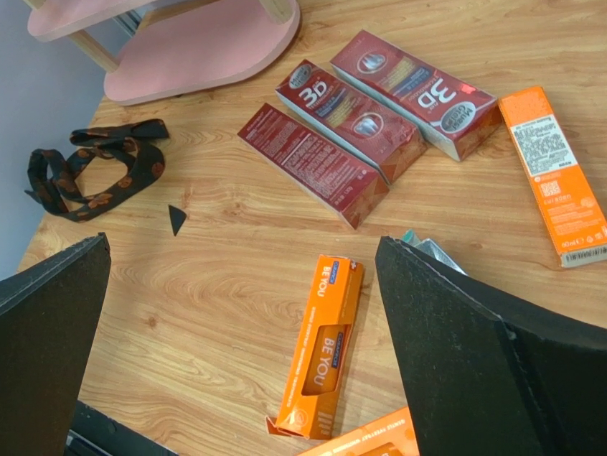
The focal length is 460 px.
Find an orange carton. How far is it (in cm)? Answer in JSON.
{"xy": [313, 383], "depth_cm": 40.0}
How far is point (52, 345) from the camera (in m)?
0.108
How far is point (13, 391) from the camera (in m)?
0.091
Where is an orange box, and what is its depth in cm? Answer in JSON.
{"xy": [568, 205], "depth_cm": 35.5}
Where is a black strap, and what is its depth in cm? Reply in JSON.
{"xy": [119, 142], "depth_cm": 70.1}
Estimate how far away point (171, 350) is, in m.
0.534
